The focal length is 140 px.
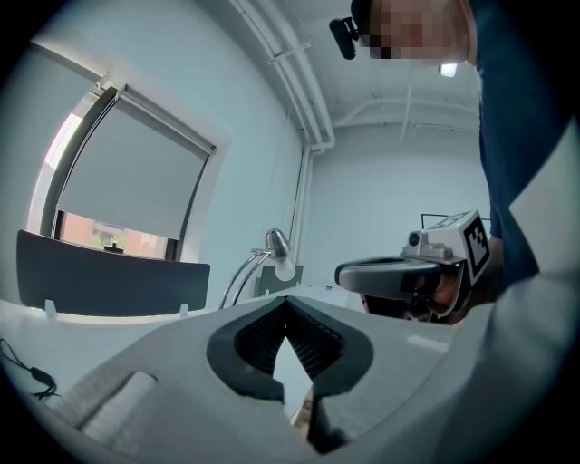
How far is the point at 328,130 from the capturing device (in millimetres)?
1609

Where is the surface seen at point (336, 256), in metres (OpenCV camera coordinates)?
(0.605, 0.337, 1.683)

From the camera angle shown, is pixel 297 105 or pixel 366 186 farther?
pixel 366 186

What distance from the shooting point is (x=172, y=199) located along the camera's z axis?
2.154 feet

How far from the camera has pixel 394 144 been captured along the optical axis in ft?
5.467

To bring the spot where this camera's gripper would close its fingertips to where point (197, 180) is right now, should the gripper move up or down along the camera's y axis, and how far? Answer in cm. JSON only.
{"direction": "up", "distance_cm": 38.7}

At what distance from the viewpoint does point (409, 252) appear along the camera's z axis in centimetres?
14.1

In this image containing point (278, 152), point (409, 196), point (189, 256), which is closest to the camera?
point (189, 256)

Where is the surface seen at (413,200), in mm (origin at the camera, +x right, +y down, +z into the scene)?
(1662, -401, 1438)

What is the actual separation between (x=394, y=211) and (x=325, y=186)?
1.021m

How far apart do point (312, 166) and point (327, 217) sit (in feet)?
2.828

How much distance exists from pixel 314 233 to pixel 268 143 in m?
1.232

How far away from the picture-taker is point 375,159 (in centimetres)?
174.2

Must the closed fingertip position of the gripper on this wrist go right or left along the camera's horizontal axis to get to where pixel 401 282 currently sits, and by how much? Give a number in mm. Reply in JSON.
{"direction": "right", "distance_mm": 88}

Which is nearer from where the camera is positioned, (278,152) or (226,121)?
(226,121)

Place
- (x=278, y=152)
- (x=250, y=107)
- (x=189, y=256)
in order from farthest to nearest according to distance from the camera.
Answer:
(x=278, y=152), (x=250, y=107), (x=189, y=256)

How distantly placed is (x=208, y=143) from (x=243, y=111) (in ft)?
1.220

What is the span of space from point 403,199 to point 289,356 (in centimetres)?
207.2

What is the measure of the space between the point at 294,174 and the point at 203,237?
134.6 centimetres

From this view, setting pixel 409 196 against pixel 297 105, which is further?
pixel 409 196

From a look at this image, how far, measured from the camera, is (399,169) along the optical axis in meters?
1.582

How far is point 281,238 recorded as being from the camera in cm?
29.1

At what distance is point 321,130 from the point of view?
1.985m

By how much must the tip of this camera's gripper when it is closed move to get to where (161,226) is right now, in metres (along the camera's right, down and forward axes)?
(-0.736, -0.079, 0.504)

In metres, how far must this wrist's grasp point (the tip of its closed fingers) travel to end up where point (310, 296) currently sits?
1.242

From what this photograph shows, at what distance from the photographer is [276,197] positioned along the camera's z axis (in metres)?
1.325

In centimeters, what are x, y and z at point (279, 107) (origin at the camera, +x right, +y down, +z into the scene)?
(-11.2, -141.6, 125.2)
